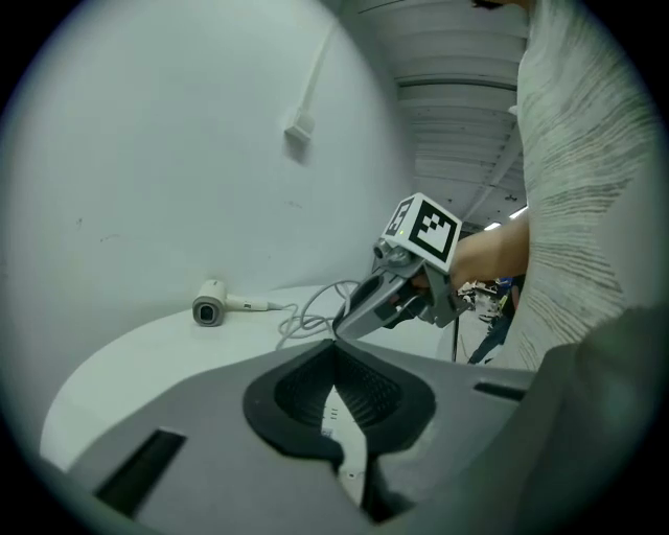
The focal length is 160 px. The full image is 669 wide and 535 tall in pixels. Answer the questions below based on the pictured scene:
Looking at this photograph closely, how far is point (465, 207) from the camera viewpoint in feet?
10.61

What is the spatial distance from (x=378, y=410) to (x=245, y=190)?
19.27 inches

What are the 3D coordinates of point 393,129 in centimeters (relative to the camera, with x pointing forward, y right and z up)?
(101.6, 50.2, 113.8)

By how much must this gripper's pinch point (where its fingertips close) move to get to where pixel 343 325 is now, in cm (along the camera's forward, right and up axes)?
(7.0, 0.4, -1.7)

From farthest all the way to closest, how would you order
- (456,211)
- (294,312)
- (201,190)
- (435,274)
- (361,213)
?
(456,211), (361,213), (294,312), (201,190), (435,274)

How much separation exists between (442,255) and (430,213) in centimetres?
4.5

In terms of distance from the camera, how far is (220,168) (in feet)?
0.98

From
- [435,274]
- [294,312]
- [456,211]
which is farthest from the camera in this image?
[456,211]

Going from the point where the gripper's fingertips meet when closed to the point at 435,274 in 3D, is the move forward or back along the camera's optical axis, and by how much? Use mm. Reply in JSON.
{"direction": "forward", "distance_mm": 35}

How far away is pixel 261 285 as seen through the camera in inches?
19.61

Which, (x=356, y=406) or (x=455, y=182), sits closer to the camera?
(x=356, y=406)

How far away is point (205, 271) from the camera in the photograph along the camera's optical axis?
13.35 inches

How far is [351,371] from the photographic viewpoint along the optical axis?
0.09 m

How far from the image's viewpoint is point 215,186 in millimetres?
306

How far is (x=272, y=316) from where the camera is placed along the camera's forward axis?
39.1 centimetres

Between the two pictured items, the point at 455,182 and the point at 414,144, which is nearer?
the point at 414,144

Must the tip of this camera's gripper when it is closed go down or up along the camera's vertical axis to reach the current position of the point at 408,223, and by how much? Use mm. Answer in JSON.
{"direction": "up", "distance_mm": 95}

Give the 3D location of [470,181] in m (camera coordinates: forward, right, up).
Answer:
(2.205, 2.611, 1.607)

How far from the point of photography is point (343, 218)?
78.8cm

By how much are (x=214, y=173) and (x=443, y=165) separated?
3261mm

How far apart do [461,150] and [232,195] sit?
290.4 cm

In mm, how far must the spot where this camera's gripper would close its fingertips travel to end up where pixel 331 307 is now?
414

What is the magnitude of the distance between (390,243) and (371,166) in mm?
929

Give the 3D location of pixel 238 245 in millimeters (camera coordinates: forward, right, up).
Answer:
(401, -263, 58)

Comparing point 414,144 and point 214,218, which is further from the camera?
point 414,144

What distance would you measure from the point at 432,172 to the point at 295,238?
3.29 meters

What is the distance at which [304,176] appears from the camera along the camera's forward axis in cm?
51.5
